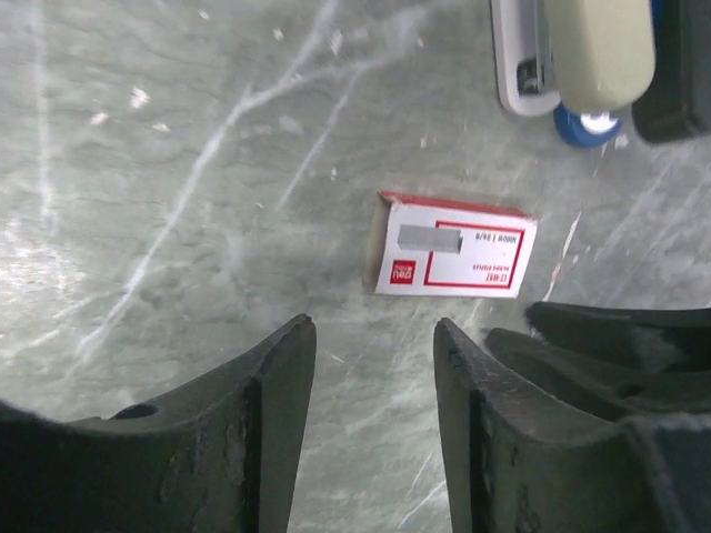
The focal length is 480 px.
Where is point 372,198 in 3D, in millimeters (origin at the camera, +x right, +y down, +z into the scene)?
(7, -27, 191)

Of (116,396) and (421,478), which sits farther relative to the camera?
(421,478)

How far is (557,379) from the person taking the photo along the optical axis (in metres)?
0.172

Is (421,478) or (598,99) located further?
(421,478)

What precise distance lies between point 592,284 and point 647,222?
0.145ft

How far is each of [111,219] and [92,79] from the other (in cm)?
4.3

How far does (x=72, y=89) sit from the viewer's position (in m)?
0.150

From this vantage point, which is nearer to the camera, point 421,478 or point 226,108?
point 226,108

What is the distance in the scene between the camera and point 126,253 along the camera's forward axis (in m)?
0.169

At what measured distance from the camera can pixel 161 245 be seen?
17.2 cm

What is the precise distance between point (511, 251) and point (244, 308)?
11.2cm

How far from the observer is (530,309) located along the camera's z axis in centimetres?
22.9

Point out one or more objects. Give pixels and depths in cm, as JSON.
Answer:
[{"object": "box", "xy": [453, 247], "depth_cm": 19.1}, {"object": "stapler", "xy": [589, 78], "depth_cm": 14.5}]

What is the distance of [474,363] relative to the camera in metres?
0.100

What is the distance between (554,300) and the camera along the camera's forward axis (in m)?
0.239

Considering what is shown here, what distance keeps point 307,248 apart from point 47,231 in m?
0.085

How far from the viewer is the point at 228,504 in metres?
0.080

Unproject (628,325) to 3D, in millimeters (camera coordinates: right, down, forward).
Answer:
(110, 24, 184)
